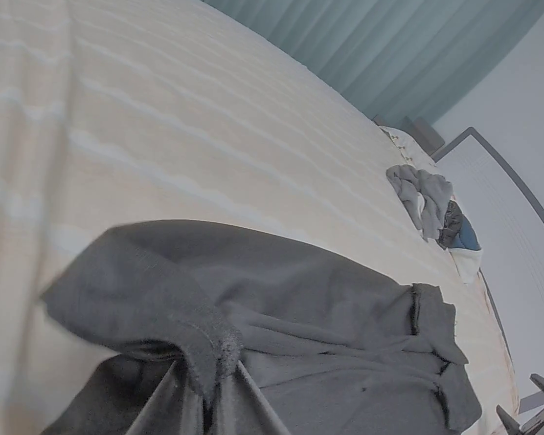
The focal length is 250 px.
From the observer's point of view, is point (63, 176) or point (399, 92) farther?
point (399, 92)

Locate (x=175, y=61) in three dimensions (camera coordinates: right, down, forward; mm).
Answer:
(-124, -223, 307)

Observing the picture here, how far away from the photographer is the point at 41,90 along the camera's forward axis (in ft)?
0.445

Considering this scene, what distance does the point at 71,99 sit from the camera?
0.494ft

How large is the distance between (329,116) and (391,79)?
1198 millimetres

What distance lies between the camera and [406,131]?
178.8 cm

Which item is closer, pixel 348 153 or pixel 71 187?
pixel 71 187

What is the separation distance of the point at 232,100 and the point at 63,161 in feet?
0.838

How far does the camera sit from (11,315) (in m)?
0.066

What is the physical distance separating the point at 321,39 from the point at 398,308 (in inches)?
60.47

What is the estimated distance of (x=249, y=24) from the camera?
1221 mm

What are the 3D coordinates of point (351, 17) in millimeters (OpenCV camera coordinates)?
(500, -1102, 1226)

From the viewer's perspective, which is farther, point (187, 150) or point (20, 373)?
point (187, 150)

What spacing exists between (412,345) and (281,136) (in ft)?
0.996

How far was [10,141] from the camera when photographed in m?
0.102

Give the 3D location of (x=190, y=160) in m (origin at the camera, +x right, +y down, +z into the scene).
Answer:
(-0.067, -0.049, 0.203)

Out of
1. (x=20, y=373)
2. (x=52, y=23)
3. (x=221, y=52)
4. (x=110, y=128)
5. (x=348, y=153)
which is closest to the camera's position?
(x=20, y=373)

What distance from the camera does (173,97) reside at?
0.807ft

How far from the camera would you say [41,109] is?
0.129 metres

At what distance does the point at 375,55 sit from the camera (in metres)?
1.388

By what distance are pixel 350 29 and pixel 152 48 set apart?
4.685ft

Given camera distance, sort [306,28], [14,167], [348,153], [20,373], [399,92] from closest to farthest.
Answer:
[20,373], [14,167], [348,153], [306,28], [399,92]

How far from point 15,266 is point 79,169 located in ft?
0.248
